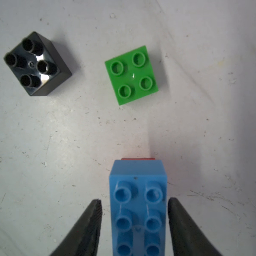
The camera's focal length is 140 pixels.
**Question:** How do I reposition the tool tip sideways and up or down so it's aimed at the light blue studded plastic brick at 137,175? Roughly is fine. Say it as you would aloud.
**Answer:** Zero centimetres right / three centimetres up

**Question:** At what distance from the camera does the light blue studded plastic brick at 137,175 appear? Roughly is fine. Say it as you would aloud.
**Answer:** Eight centimetres

